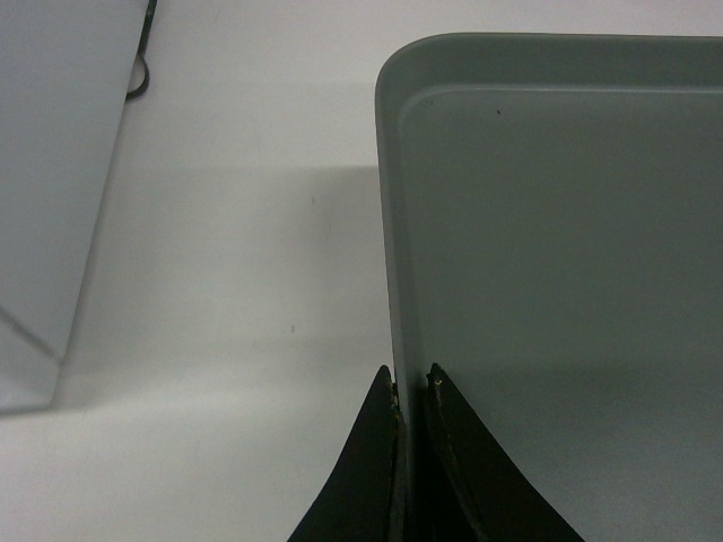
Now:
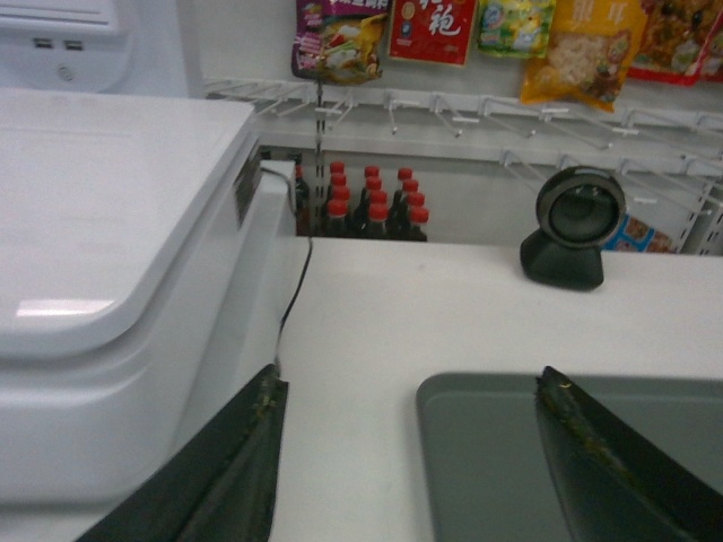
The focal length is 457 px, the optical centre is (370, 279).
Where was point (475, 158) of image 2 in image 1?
out of view
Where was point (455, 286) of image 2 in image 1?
out of view
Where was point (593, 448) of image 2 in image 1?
on the gripper
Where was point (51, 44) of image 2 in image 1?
out of view
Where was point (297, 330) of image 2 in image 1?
[171, 52]
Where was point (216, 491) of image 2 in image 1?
on the gripper
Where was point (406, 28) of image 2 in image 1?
out of view
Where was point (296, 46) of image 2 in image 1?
out of view
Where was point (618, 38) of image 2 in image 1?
out of view
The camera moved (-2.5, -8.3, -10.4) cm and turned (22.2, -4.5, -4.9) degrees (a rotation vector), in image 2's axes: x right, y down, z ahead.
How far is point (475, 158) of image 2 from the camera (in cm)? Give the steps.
In image 1: out of view, so can't triangulate
Depth by eye ≈ 101.2 cm
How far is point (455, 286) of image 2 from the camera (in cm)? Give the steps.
In image 1: out of view, so can't triangulate
Depth by eye ≈ 53.4 cm
